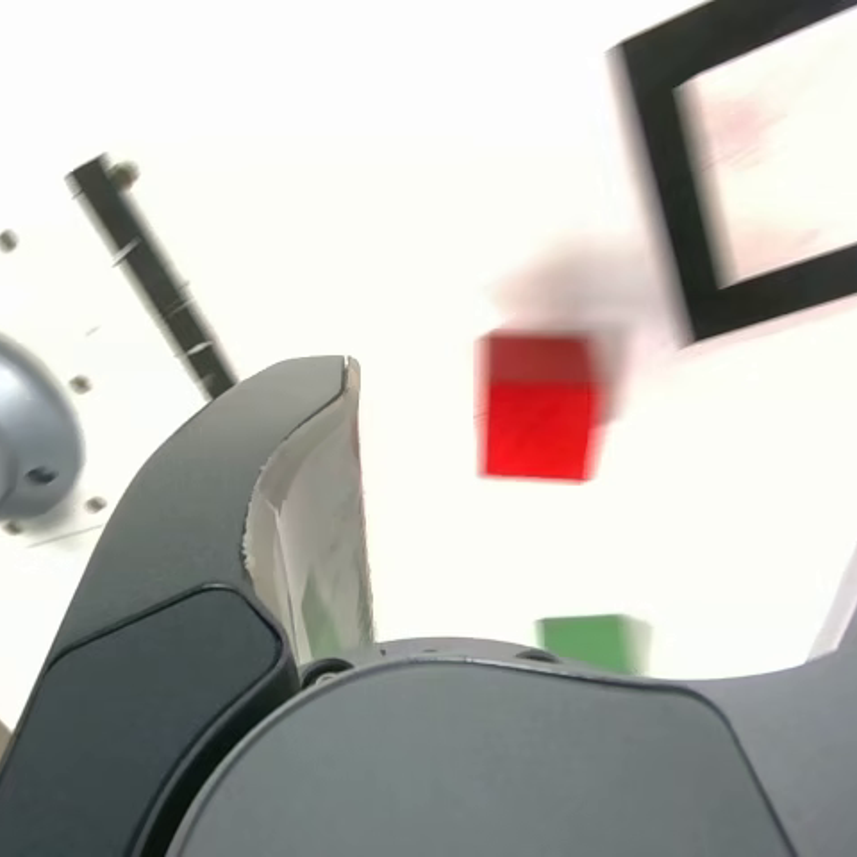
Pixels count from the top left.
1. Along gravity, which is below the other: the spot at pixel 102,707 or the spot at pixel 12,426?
The spot at pixel 12,426
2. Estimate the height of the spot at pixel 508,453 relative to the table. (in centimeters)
4.0 centimeters
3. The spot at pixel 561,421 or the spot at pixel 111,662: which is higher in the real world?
The spot at pixel 111,662
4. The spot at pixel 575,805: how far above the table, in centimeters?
22.0 centimeters
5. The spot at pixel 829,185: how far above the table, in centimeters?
0.0 centimeters
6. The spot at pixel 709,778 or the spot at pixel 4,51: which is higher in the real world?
The spot at pixel 709,778
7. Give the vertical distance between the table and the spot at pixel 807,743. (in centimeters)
21.3 centimeters
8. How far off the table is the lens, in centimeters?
25.0 centimeters
